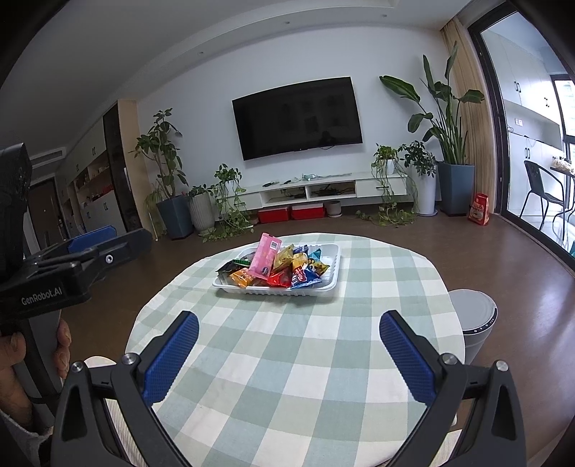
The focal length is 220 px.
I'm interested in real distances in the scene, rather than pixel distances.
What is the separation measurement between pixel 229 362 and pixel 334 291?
0.782 feet

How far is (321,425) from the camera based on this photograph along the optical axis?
0.618 feet

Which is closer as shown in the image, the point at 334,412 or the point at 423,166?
the point at 334,412

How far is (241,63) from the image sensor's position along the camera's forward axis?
1933mm

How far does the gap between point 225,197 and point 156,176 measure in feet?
4.41

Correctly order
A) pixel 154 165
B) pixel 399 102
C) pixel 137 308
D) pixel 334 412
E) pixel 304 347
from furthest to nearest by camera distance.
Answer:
pixel 154 165 → pixel 399 102 → pixel 137 308 → pixel 304 347 → pixel 334 412

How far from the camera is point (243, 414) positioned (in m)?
0.21

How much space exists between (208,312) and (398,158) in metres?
2.41

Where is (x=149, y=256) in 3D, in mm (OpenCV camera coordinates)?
(-1770, 79, 2415)

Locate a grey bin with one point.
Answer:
(473,323)

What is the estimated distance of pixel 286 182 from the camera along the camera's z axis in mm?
2420

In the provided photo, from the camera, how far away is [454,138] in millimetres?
1698

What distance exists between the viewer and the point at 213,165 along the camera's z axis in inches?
101.28

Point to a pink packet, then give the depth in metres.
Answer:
[265, 255], 0.499 metres

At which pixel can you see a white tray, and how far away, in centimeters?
[332,268], 47.7 centimeters

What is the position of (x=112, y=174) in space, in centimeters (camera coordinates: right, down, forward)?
(-284.1, -122.6, 256.4)

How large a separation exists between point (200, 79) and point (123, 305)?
2.78m

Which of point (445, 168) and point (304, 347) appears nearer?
point (304, 347)

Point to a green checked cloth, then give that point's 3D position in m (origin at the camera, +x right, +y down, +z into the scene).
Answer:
(288, 359), at (0.000, 0.159, 0.292)

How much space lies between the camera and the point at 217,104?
2.22m

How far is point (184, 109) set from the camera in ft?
7.44
